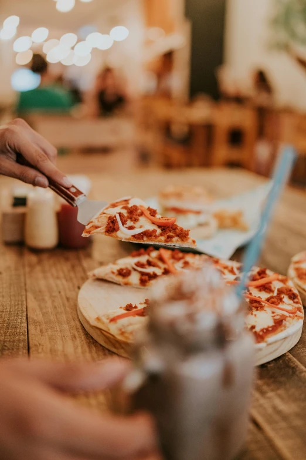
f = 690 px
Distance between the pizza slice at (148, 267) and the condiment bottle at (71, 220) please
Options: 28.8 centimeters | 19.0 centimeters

19.0 centimeters

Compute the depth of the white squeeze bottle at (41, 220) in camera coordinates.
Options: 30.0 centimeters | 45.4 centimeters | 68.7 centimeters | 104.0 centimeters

104.0 centimeters

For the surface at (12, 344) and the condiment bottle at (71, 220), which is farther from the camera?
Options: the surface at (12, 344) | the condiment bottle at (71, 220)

the condiment bottle at (71, 220)

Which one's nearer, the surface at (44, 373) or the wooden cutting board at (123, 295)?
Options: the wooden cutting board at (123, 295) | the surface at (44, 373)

the surface at (44, 373)

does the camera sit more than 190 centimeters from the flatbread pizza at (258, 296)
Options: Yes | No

No

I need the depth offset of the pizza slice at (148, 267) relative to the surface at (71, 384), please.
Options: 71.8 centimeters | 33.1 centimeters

33.1 centimeters

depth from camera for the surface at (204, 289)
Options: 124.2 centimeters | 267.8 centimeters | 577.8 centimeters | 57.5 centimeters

57.5 centimeters

